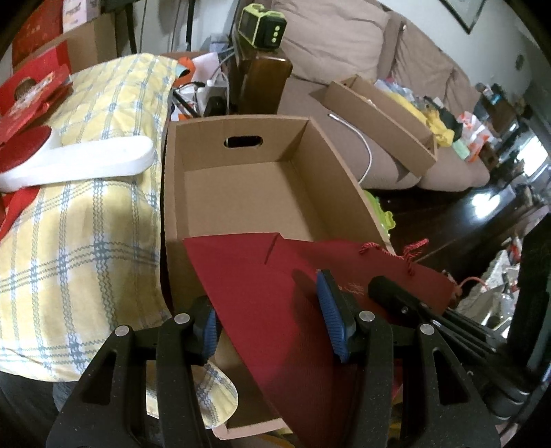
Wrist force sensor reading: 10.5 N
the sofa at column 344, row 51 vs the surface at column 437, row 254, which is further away surface at column 437, row 254
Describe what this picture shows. A black gripper holds a dark red piece of fabric over an open cardboard box, beside a table with a yellow and white checked cloth and with a sofa in the background.
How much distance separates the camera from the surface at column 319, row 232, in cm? 35
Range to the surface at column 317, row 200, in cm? 36
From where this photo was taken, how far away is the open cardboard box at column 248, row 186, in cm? 37
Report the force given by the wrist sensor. 10.5 N
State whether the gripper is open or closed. The gripper's jaws look closed on the dark red fabric.
